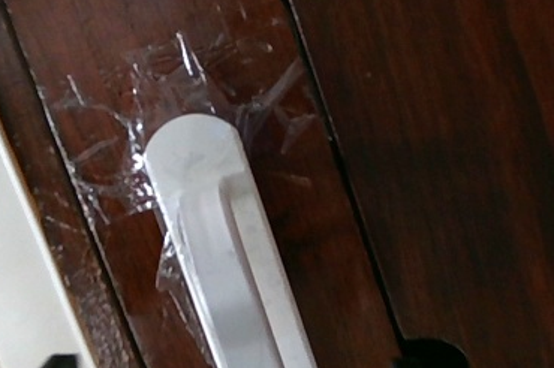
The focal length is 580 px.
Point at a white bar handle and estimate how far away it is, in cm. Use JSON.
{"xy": [244, 295], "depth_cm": 16.0}
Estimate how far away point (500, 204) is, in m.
0.195
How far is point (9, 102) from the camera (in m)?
0.177
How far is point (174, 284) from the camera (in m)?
0.186
